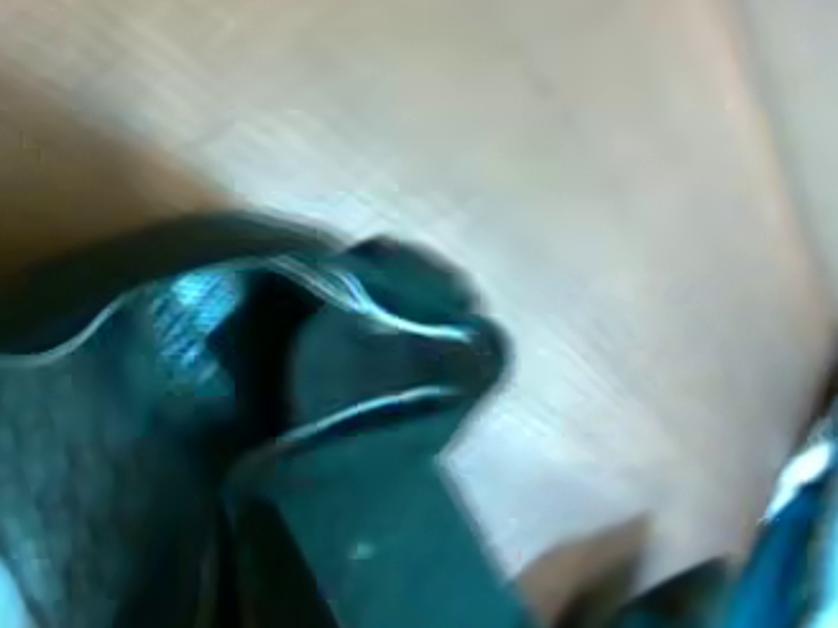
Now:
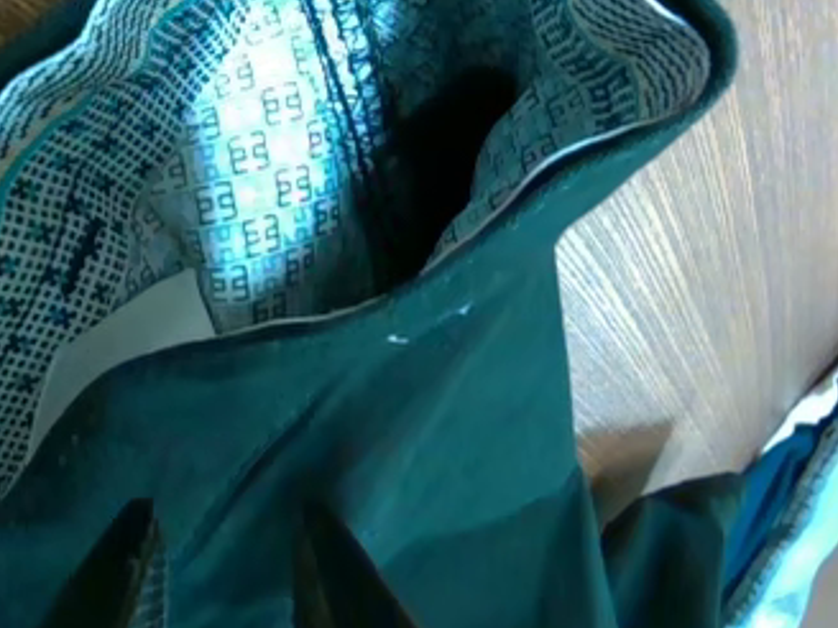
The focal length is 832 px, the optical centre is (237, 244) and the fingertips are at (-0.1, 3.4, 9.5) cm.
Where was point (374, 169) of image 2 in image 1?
[184, 396]
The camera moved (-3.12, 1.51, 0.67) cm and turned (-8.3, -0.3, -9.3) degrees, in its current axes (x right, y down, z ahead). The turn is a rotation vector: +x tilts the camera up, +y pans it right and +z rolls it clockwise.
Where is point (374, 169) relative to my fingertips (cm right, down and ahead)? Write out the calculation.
Match in image 1: (184, 396)
Lens distortion: small
Corrected for the turn = (184, 396) rotated by (8.3, 0.3, 9.3) degrees = (175, 264)
Parallax in x = 175 - 374 = -199 px
Pixels from centre = 175 - 237 = -62 px
Depth = (focal length · move right - pixels from centre · move ahead) / parallax = (832 · (-3.12) - (-62) · 0.67) / (-199) = (-2595.84 - (-41.54)) / (-199) = -2554.3 / (-199) = 12.8 cm
Right of the camera = (x - centre x) · depth / focal length = (374 - 237) · 12.8 / 832 = 2.1 cm
Down from the camera = (y - centre y) · depth / focal length = (169 - 244) · 12.8 / 832 = -1.2 cm
From the fingertips = (right, down, depth) - fingertips = (2.1, -1.2, 12.8) - (-0.1, 3.4, 9.5) = (2.2, -4.6, 3.3) cm
If I closed now, would that point be between the fingertips? no
